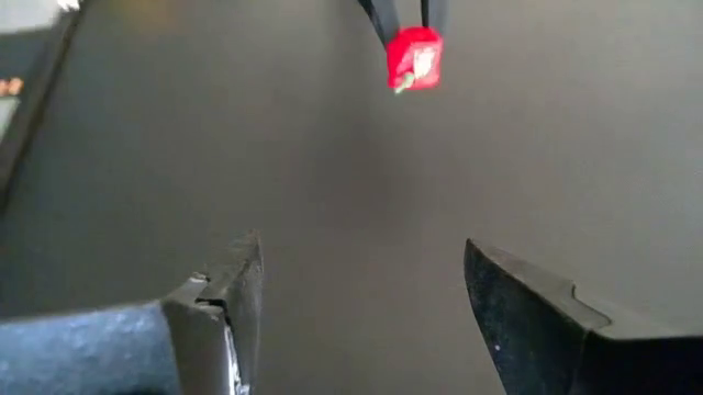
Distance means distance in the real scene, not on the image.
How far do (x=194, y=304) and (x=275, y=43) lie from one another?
0.351 m

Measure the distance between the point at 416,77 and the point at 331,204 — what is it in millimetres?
108

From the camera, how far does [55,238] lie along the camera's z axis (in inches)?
10.36

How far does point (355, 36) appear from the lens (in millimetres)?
360

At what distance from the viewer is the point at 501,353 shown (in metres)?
0.084

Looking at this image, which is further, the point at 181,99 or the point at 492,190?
the point at 181,99

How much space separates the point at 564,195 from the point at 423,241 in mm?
108

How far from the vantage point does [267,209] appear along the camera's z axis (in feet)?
0.867

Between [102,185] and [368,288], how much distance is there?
229 millimetres

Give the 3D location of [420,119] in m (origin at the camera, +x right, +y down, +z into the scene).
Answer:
(0.059, -0.066, 0.299)

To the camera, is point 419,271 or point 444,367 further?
point 419,271

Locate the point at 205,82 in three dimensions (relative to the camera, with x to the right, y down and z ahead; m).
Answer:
(-0.138, -0.110, 0.340)

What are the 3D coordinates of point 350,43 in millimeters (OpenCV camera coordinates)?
(1, -154, 355)

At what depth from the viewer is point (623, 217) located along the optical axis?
0.242m

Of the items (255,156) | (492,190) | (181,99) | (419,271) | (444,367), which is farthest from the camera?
(181,99)

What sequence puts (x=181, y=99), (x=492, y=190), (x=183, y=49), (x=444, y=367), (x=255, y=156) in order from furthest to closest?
(x=183, y=49) > (x=181, y=99) > (x=255, y=156) > (x=492, y=190) > (x=444, y=367)

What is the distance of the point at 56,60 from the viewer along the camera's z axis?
0.371 m

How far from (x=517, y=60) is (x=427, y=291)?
0.775 feet

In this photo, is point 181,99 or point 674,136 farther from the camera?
point 181,99

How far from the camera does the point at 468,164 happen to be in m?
0.273

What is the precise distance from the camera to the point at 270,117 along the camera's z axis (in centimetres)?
31.0

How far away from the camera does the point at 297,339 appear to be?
0.710 feet

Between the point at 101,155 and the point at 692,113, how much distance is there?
1.600 feet
